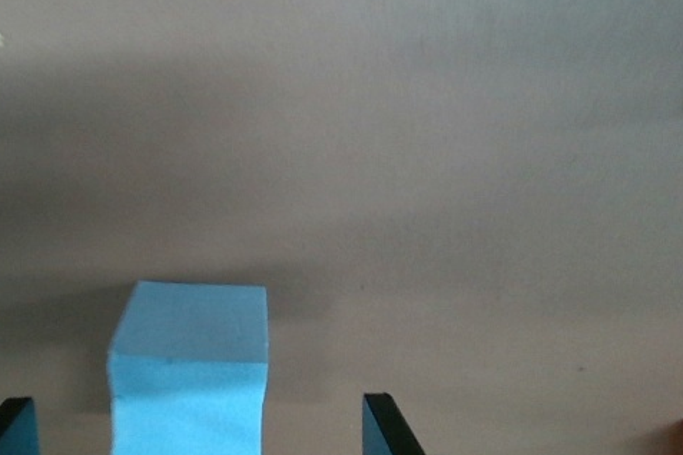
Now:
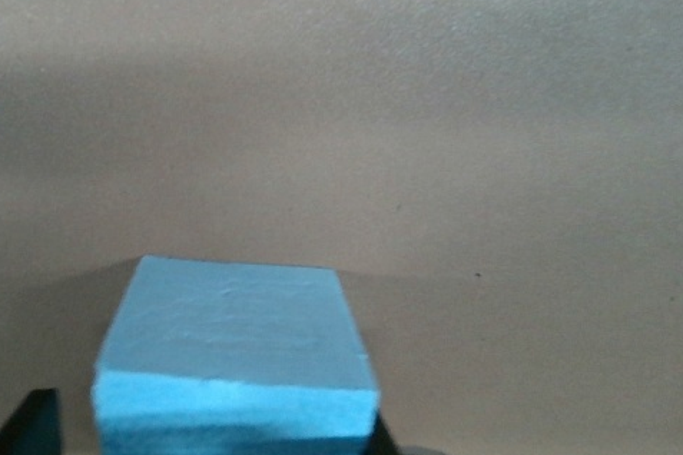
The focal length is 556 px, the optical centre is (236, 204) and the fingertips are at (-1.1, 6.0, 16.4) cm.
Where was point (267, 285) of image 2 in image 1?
[218, 299]
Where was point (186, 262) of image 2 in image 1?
[167, 285]
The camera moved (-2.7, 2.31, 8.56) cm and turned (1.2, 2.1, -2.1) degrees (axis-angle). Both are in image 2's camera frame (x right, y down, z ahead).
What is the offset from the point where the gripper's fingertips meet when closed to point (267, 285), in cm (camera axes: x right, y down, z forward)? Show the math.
Match in image 1: (218, 299)
Lens distortion: small
Without the rotation = (218, 299) rotated by (-1.2, -2.1, 2.1) degrees = (194, 310)
Parallax in x = 194 - 267 = -73 px
Pixels from centre = 194 - 236 = -42 px
Depth = (focal length · move right - pixels from centre · move ahead) / parallax = (556 · (-2.7) - (-42) · 8.56) / (-73) = (-1501.2 - (-359.52)) / (-73) = -1141.68 / (-73) = 15.6 cm
Right of the camera = (x - centre x) · depth / focal length = (267 - 236) · 15.6 / 556 = 0.9 cm
Down from the camera = (y - centre y) · depth / focal length = (285 - 204) · 15.6 / 556 = 2.3 cm
From the fingertips = (right, down, depth) - fingertips = (0.9, 2.3, 15.6) - (-1.1, 6.0, 16.4) = (2.0, -3.7, -0.8) cm
Is that point where the fingertips would close? no
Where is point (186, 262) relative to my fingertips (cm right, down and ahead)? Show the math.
Match in image 1: (167, 285)
Lens distortion: small
Without the rotation = (167, 285) rotated by (-1.2, -2.1, 2.1) degrees = (143, 294)
Parallax in x = 143 - 186 = -43 px
Pixels from centre = 143 - 236 = -93 px
Depth = (focal length · move right - pixels from centre · move ahead) / parallax = (556 · (-2.7) - (-93) · 8.56) / (-43) = (-1501.2 - (-796.08)) / (-43) = -705.12 / (-43) = 16.4 cm
Right of the camera = (x - centre x) · depth / focal length = (186 - 236) · 16.4 / 556 = -1.5 cm
Down from the camera = (y - centre y) · depth / focal length = (262 - 204) · 16.4 / 556 = 1.7 cm
From the fingertips = (right, down, depth) - fingertips = (-1.5, 1.7, 16.4) - (-1.1, 6.0, 16.4) = (-0.4, -4.3, 0.0) cm
Is that point where the fingertips would close? no
